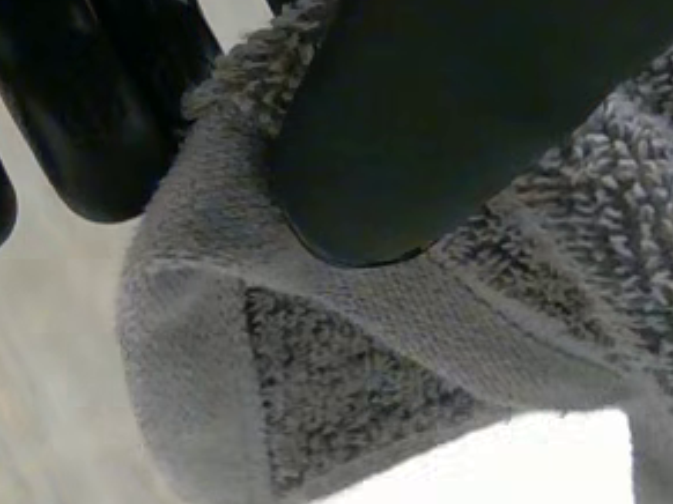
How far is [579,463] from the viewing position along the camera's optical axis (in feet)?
2.111

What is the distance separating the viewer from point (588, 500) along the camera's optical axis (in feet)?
1.969

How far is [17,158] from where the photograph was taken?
25.62 inches

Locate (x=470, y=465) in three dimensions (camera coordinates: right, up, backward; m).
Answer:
(0.098, -0.159, -0.698)

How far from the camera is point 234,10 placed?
26.49 inches

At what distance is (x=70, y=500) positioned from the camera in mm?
698

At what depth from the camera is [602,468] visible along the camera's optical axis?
632mm

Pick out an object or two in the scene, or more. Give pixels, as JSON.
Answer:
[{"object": "towel", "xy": [449, 315]}]

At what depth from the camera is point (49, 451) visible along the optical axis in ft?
2.262

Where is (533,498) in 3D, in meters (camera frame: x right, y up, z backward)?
(0.128, -0.163, -0.626)

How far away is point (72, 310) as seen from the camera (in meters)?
0.678
